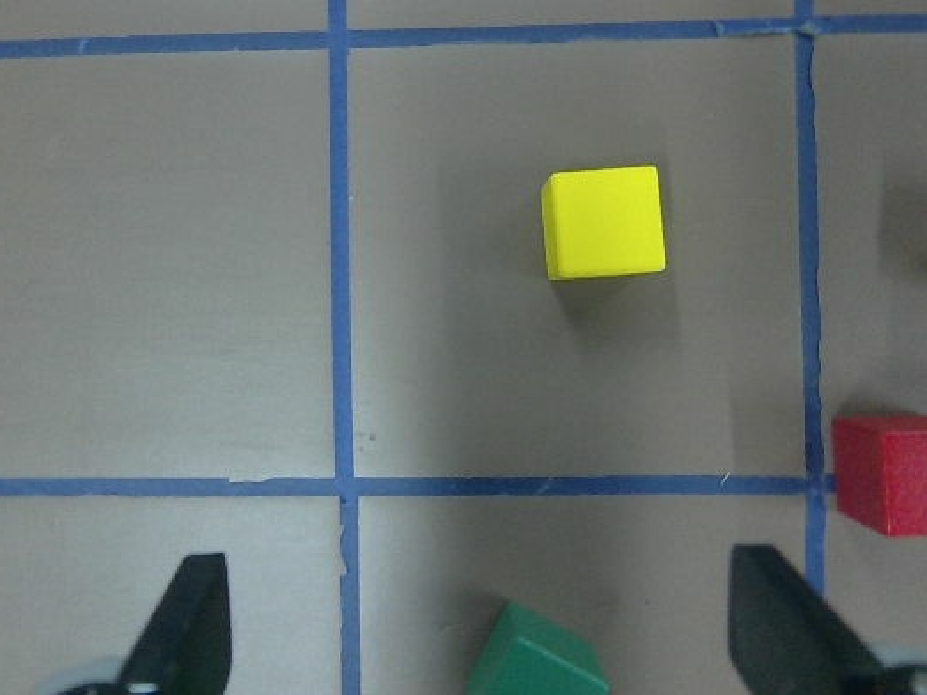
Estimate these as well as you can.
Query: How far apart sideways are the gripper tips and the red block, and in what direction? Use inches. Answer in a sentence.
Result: The left-right offset of the red block with respect to the end effector is 8.4 inches right.
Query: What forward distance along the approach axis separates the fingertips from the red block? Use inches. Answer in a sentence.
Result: The fingertips would draw level with the red block after a forward move of 8.2 inches.
